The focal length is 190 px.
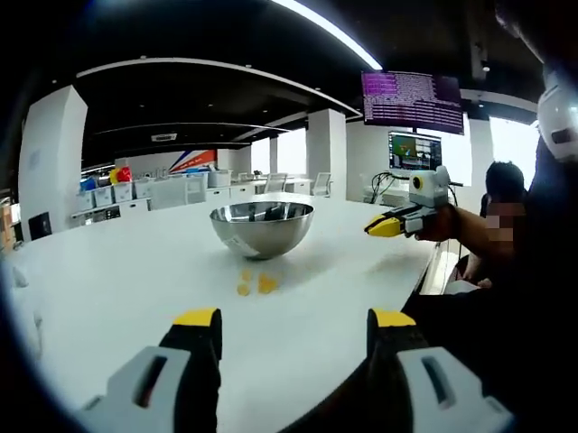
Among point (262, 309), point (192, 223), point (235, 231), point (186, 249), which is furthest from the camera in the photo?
point (192, 223)

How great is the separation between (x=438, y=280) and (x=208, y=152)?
23.931 ft

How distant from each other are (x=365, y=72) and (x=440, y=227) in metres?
1.037

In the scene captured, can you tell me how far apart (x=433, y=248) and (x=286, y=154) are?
18.535 feet

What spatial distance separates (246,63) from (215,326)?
3.340 m

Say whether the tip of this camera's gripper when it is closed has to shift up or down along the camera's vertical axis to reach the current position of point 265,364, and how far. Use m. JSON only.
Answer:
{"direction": "down", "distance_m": 0.080}

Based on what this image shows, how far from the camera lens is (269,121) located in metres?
5.287

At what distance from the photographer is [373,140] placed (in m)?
4.456

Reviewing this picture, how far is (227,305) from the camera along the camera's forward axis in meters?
0.218

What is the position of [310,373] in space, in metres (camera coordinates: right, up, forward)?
(0.012, -0.132, 0.126)

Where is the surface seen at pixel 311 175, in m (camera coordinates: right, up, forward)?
(0.400, 1.183, 4.957)

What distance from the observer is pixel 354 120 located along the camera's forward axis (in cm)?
469.8

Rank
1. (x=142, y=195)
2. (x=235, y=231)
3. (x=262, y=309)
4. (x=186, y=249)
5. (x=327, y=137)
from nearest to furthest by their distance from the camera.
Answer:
(x=262, y=309) < (x=235, y=231) < (x=186, y=249) < (x=142, y=195) < (x=327, y=137)

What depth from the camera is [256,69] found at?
2.323 metres

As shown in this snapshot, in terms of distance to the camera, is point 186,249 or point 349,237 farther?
point 349,237

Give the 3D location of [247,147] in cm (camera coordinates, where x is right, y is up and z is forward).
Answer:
(-166.5, 247.0, 601.8)

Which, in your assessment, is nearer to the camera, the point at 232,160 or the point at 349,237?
the point at 349,237

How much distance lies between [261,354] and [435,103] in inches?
48.59

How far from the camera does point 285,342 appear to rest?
6.45 inches

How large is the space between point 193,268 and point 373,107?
1.108 m

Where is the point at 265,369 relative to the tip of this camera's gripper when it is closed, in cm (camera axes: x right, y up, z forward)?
(-2.5, -8.1, 0.5)

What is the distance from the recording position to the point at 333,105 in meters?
4.074

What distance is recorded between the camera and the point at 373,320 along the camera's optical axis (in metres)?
0.090

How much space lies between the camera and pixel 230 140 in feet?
19.877

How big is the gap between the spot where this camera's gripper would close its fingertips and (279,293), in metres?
0.137

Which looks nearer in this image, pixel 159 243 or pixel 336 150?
pixel 159 243

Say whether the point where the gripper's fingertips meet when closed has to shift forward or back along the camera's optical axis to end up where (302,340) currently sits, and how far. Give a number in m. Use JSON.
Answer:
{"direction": "forward", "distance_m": 0.042}
